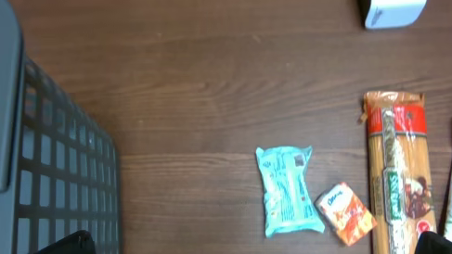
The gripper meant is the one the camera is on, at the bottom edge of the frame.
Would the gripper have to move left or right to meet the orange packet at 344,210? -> Easy: right.
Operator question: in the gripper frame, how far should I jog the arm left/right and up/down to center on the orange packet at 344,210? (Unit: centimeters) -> Move the gripper 13.1 cm to the right and 19.8 cm down.
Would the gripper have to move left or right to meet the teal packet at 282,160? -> Easy: right.
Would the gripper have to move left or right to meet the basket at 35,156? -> Easy: left.
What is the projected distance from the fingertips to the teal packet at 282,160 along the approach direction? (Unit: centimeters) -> Approx. 31.4 cm.
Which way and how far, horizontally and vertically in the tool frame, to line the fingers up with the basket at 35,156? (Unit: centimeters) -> To center the basket at 35,156 on the tool axis, the gripper moves 17.4 cm to the left and 4.6 cm down.
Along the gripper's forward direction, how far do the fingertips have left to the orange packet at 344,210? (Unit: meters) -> Approx. 0.262 m.
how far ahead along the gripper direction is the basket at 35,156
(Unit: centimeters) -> It's 14.2 cm.
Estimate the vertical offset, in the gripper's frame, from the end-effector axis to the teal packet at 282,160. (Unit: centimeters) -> In the tool frame, the vertical correction needed to align with the teal packet at 282,160 is 14.8 cm down.
